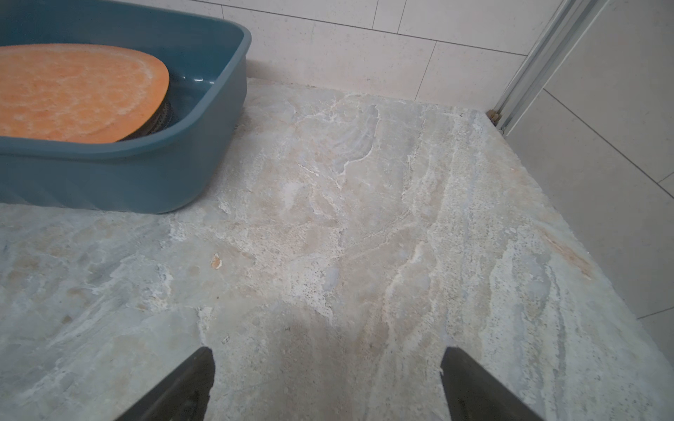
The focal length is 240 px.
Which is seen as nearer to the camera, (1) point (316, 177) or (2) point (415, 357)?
(2) point (415, 357)

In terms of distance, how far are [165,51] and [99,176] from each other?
224 millimetres

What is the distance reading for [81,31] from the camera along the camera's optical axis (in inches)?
10.97

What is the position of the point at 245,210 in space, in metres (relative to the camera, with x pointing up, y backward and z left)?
(0.006, -0.209, 0.074)

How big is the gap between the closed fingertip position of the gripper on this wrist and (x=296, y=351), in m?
0.063

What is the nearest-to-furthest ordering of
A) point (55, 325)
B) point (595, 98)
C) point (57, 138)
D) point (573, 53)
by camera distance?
1. point (55, 325)
2. point (57, 138)
3. point (595, 98)
4. point (573, 53)

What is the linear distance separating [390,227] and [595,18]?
1.089 feet

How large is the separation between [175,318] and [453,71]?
0.477m

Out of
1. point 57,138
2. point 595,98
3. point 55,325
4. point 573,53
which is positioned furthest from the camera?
point 573,53

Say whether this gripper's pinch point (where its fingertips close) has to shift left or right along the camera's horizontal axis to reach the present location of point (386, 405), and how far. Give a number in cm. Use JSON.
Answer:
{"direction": "right", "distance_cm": 3.2}

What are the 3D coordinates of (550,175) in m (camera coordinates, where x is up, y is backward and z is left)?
(0.046, -0.270, -0.254)

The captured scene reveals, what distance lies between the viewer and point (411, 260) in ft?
0.652

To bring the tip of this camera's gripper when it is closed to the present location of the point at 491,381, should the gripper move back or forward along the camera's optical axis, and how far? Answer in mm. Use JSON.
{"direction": "back", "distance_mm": 23}

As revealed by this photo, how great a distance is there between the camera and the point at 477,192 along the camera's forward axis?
0.877ft

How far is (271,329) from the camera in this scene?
0.153 meters

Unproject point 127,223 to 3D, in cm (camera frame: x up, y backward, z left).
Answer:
(-0.4, -18.7, 16.0)

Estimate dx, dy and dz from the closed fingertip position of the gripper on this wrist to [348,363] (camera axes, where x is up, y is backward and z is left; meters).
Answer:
(-0.034, -0.051, -0.011)

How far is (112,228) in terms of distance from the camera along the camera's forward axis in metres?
0.183

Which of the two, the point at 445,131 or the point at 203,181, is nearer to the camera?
the point at 203,181

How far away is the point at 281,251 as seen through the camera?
0.619 feet

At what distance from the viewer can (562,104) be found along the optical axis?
27.8 cm

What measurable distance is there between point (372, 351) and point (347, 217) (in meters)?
0.105

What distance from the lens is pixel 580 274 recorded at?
0.707ft

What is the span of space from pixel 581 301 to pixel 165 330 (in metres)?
0.315

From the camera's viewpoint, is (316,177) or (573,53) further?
(573,53)

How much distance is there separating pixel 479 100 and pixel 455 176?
0.224 metres

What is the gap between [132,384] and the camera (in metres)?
0.128
